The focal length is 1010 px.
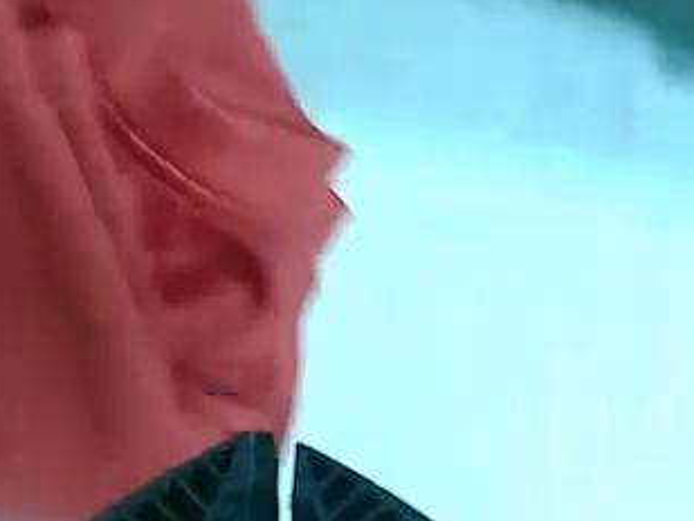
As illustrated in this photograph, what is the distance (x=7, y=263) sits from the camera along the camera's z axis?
167mm

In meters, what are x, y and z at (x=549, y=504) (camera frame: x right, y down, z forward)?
(0.039, 0.047, 0.194)

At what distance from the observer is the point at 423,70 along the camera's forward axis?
19.1 centimetres

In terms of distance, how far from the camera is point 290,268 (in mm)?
180

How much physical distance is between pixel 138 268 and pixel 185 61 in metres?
0.037

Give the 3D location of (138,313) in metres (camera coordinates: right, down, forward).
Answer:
(-0.035, 0.009, 0.170)

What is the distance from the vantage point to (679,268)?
19.6 centimetres

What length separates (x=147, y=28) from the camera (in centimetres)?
17.4

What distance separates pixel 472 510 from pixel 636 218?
0.064m

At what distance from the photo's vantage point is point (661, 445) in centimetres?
19.6

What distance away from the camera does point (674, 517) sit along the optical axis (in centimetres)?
19.6

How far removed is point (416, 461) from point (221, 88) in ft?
0.255

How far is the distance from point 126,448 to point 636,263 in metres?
0.101

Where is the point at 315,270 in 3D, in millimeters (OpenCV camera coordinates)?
(-6, 2, 185)

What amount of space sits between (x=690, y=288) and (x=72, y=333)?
0.116m

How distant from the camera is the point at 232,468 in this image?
121mm

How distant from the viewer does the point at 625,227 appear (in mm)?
195

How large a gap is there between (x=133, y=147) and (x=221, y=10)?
30 millimetres
